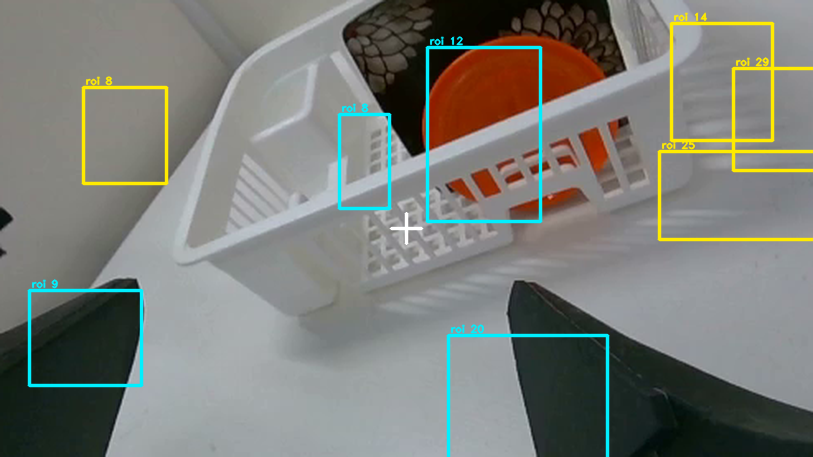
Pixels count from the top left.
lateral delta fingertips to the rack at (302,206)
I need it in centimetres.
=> left 3.0
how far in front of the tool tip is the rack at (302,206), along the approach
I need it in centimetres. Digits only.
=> 23.7
